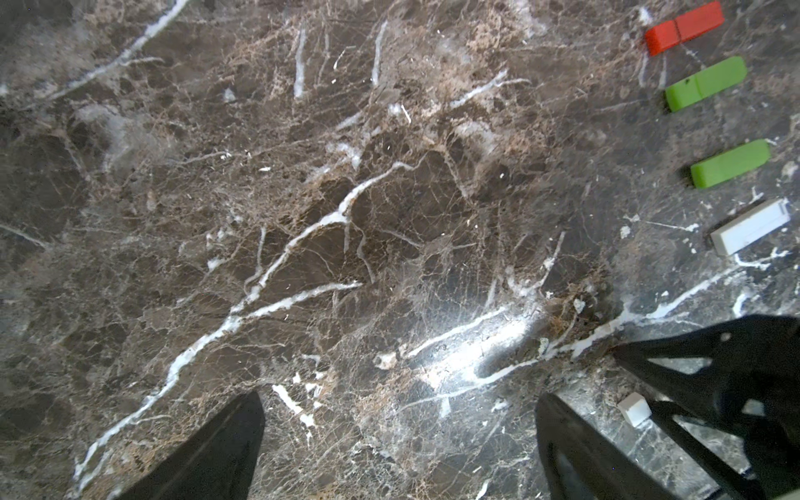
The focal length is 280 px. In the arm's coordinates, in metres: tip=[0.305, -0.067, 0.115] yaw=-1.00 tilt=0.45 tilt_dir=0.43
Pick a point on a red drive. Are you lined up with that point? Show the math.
Red drive: at (684, 27)
Spot straight below the gripper: (386, 321)
Error right in the picture: about 0.215 m
Error up in the picture: about 0.197 m
Picture right, in the arm's axes = (cos(yaw), sin(yaw)) = (cos(-1.00), sin(-1.00)) = (0.540, -0.841)
Picture up, in the arm's axes = (-sin(yaw), cos(yaw)) = (0.841, 0.540)
Move = error right * picture right + error up * picture up = 0.215 * (0.540, -0.841) + 0.197 * (0.841, 0.540) = (0.282, -0.074) m
Target = tip + move = (0.305, -0.067) + (0.282, -0.074) = (0.587, -0.141) m
Distance to move = sqrt(0.282^2 + (-0.074)^2) = 0.292 m
Lined up (within 0.02 m)? 0.292 >= 0.02, so no
